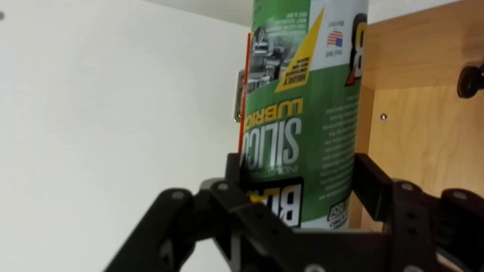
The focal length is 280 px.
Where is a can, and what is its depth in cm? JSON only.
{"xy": [308, 31], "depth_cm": 13.1}
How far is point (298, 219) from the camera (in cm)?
13.5
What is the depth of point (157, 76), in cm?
31.8
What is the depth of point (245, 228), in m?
0.090
